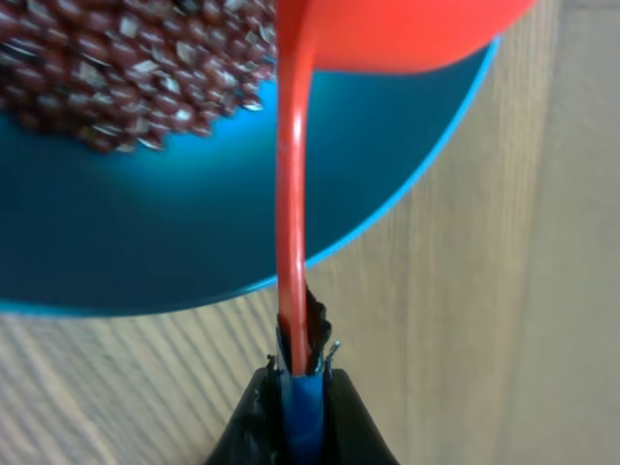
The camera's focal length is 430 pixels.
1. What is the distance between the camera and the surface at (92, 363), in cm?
About 20.0 cm
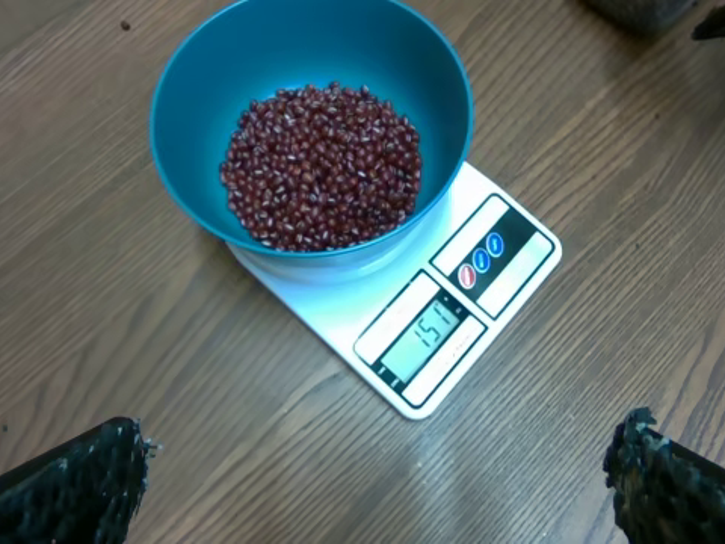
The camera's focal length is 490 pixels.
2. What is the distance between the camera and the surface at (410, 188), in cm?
About 30.0 cm
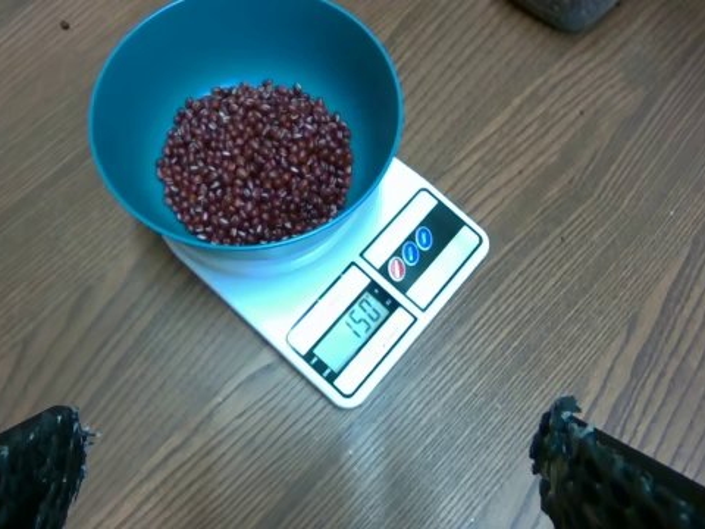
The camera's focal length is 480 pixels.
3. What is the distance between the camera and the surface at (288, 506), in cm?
About 28.3 cm
